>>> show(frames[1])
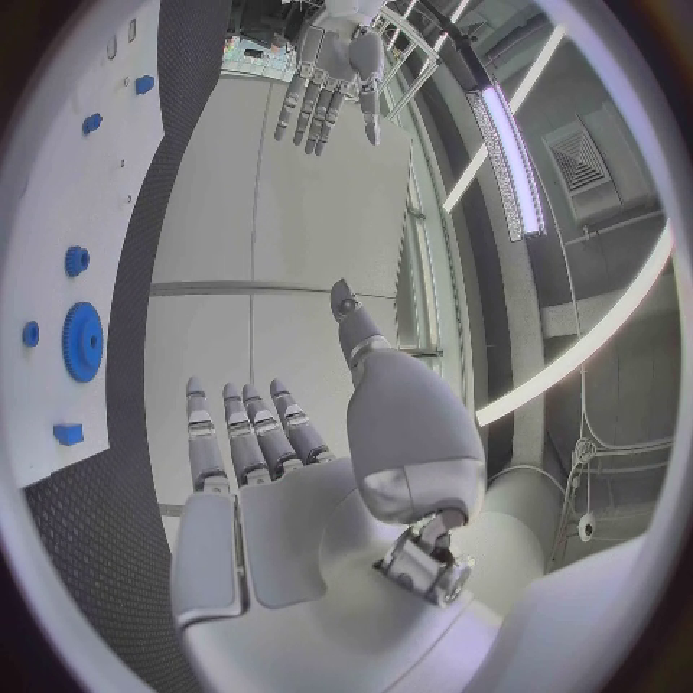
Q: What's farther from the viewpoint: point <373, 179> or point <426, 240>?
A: point <426, 240>
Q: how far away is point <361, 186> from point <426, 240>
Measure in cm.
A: 142.6
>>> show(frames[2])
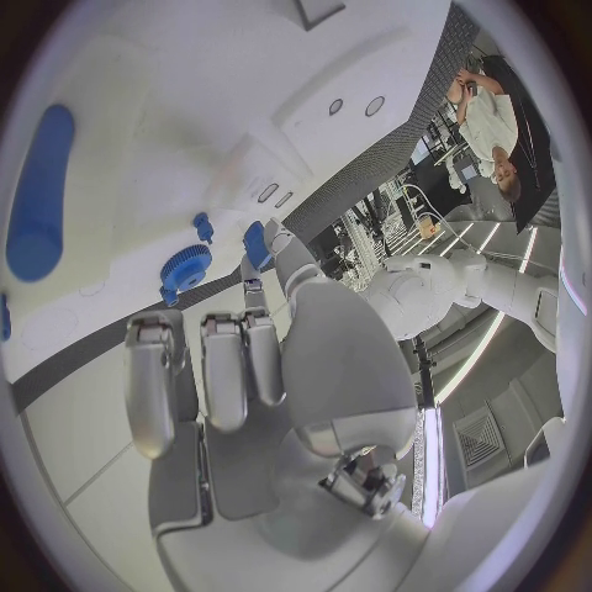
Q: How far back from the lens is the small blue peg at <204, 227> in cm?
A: 12.7
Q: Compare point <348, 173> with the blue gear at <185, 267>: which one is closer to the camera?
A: blue gear at <185, 267>
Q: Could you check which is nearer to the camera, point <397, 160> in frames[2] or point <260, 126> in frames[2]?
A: point <260, 126> in frames[2]
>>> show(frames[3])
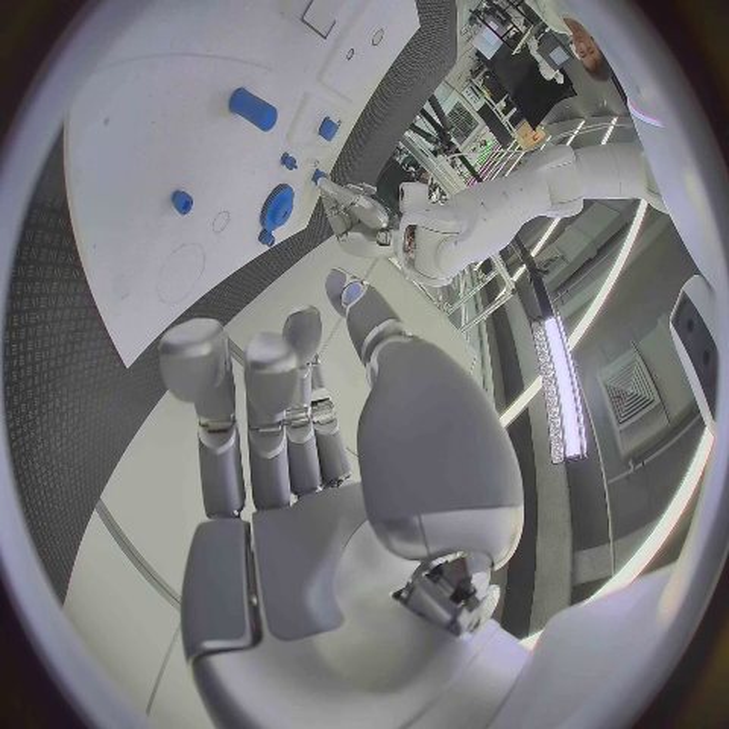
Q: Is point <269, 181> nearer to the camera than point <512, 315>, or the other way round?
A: point <269, 181>
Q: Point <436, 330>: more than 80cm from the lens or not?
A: Yes
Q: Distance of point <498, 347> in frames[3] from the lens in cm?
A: 260.8
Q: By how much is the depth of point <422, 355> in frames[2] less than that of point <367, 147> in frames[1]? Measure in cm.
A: 34.0
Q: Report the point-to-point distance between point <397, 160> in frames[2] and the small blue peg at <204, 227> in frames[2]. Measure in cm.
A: 48.3
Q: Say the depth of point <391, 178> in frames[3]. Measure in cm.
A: 139.4
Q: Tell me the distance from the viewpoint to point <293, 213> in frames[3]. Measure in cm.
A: 32.9
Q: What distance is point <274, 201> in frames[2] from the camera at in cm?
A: 17.7
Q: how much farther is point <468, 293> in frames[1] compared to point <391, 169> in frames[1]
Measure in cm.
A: 69.6
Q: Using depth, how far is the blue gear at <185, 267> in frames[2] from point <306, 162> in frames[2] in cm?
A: 15.1
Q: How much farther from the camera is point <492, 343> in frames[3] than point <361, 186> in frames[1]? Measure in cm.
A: 162.9
